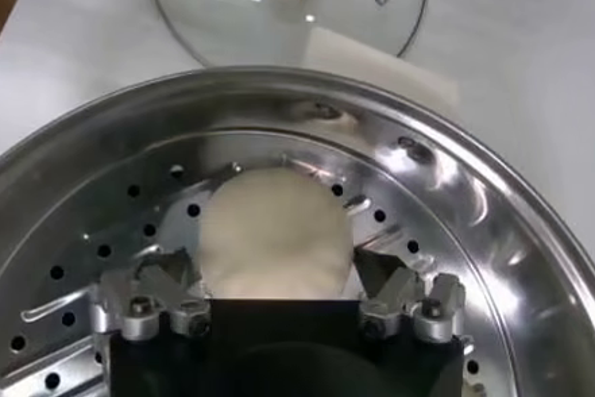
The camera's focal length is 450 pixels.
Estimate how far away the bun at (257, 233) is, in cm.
21.6
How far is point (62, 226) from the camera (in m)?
0.22
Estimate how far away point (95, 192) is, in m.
0.23
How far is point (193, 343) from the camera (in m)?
0.14
